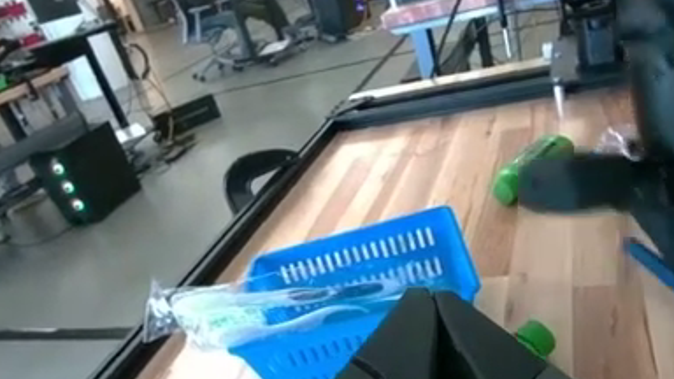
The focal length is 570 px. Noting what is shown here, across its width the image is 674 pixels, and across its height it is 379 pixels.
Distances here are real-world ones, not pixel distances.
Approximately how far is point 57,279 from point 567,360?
121.78 inches

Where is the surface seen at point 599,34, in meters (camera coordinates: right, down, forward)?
(0.312, -0.184, 0.665)

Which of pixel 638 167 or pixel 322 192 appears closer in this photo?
pixel 638 167

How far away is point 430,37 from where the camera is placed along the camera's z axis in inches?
69.20

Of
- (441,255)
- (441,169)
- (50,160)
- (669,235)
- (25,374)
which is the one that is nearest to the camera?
(669,235)

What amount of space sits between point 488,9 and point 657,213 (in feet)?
5.098

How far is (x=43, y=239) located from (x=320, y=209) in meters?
3.509

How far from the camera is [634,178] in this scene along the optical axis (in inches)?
11.12

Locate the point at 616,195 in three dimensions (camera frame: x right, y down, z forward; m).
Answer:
(0.143, 0.003, 0.280)

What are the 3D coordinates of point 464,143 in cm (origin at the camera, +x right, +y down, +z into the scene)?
(15.2, -5.4, 67.1)

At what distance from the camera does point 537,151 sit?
0.522m

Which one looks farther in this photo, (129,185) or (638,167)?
(129,185)

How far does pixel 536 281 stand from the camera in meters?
0.395

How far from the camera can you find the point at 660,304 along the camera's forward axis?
1.099ft

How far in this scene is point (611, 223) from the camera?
430 mm

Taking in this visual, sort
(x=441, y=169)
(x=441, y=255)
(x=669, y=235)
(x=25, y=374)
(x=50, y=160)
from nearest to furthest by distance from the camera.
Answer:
(x=669, y=235)
(x=441, y=255)
(x=441, y=169)
(x=25, y=374)
(x=50, y=160)

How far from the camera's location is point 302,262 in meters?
0.430

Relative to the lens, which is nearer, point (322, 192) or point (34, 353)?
point (322, 192)

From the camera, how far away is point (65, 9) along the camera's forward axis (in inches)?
150.12

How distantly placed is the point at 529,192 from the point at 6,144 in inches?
157.27

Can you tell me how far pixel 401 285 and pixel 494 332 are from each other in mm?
336

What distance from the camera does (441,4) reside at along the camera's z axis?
173.2 cm

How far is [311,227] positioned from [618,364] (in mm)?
350
